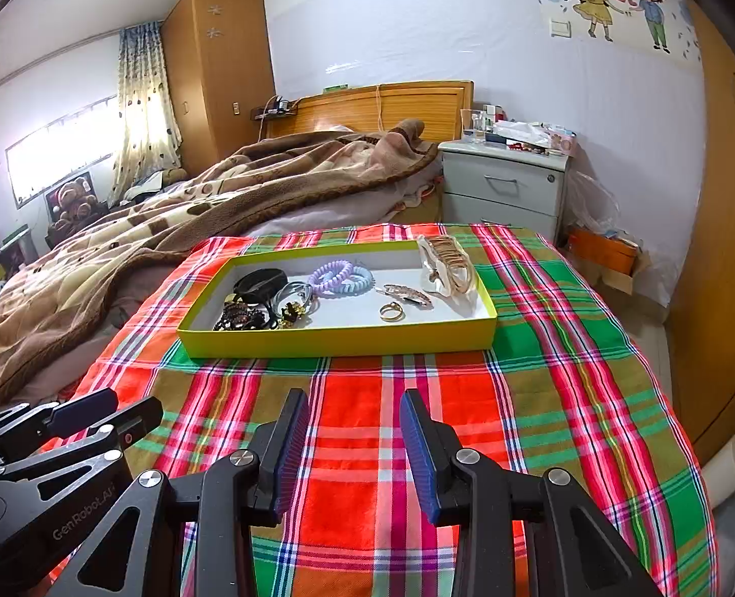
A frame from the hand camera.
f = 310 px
Input: If I'm looking through this camera, how far away is the spot at pixel (x=341, y=78) in millimeters? Format: JSON
Output: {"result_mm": 1500}
Input: How much distance separates the camera from the spot at pixel (x=332, y=141) in millimeters? Format: JSON
Output: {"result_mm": 1173}
Input: Is the spot at pixel (x=173, y=223) or the spot at pixel (x=398, y=140) the nearer one? Format: JSON
Output: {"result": "spot at pixel (x=173, y=223)"}
Input: Which sits in front relative to the camera, the spot at pixel (x=295, y=173) or the spot at pixel (x=130, y=397)? Format: JSON
Output: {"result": "spot at pixel (x=130, y=397)"}
